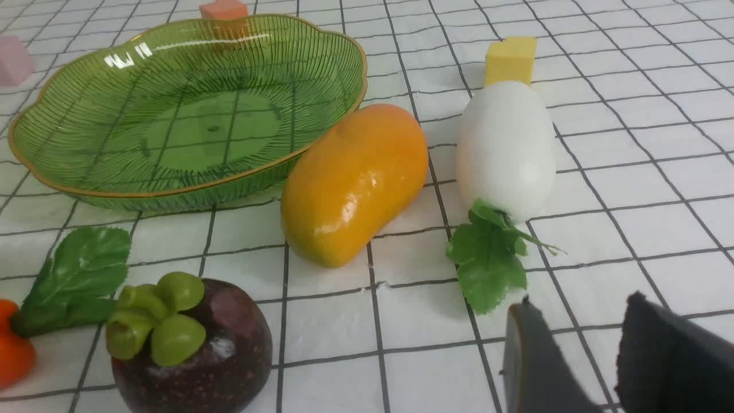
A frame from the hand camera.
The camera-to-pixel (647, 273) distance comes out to 0.272 m.
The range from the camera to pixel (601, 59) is 0.443 m.
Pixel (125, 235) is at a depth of 0.285 m.
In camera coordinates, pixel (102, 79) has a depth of 0.426 m.
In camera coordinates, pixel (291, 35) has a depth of 0.455 m.
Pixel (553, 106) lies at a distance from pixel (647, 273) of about 0.167 m.
